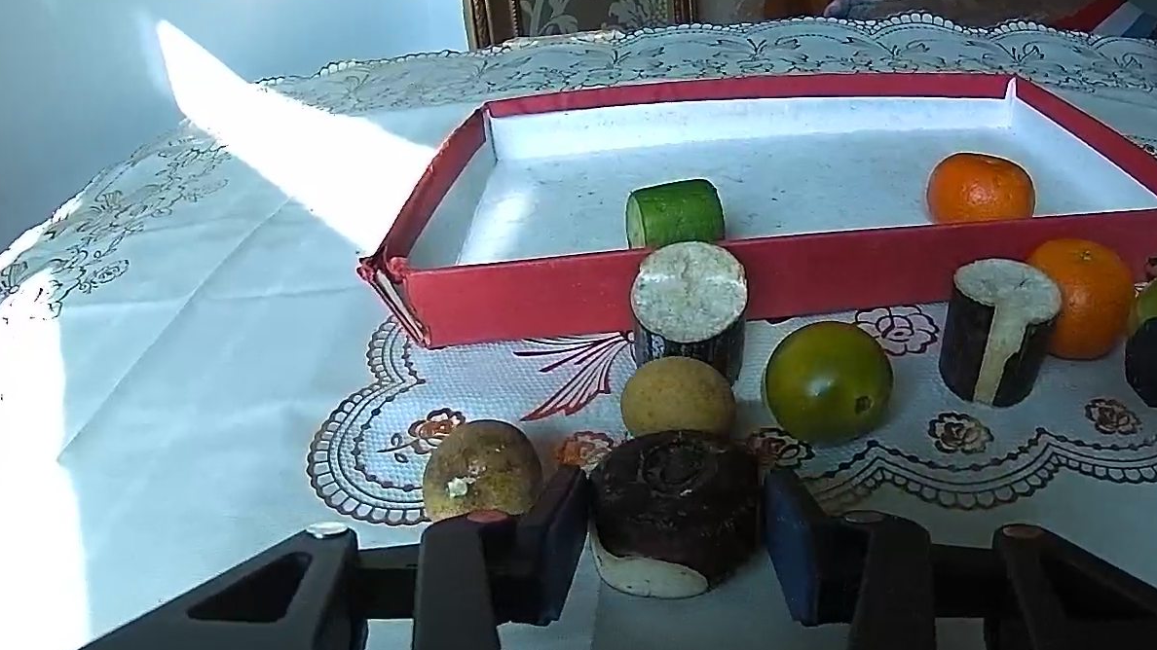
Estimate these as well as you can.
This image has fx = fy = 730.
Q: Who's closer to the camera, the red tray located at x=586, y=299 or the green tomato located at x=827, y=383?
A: The green tomato
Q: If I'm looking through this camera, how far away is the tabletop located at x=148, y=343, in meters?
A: 0.251 m
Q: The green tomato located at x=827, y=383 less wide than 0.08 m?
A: Yes
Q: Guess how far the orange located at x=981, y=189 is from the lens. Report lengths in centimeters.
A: 26.0 cm
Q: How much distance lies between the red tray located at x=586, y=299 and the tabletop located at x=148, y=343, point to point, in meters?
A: 0.197 m
